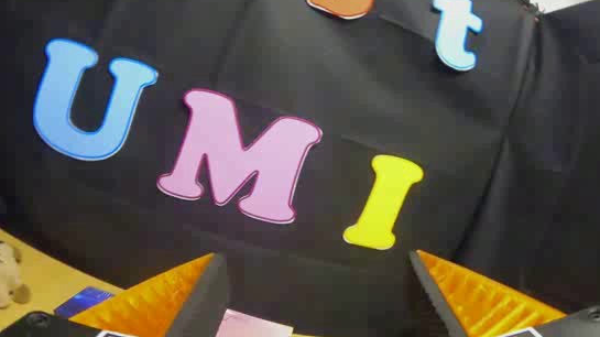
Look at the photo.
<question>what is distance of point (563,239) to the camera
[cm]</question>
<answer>79.6 cm</answer>
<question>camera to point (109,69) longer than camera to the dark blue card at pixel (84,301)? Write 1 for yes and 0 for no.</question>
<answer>1</answer>
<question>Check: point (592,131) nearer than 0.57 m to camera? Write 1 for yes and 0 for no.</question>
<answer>0</answer>
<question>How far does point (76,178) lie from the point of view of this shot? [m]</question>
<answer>0.828 m</answer>
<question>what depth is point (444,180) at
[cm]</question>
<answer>101.3 cm</answer>
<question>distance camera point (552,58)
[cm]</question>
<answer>95.2 cm</answer>
